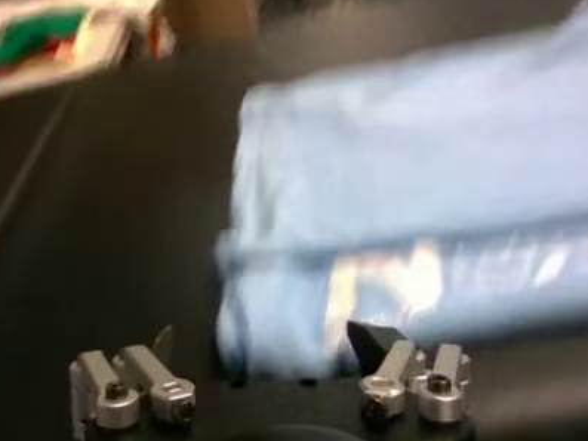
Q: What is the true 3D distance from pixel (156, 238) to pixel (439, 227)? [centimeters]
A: Roughly 19.5 centimeters in a straight line.
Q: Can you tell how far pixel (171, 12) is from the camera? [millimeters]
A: Pixel (171, 12) sits about 1842 millimeters away.
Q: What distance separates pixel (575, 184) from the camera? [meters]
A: The depth is 0.316 meters.
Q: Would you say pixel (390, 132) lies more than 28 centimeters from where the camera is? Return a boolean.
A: true
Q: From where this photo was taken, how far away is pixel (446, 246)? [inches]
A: 11.6 inches or so.
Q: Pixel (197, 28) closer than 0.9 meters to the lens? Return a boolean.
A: false
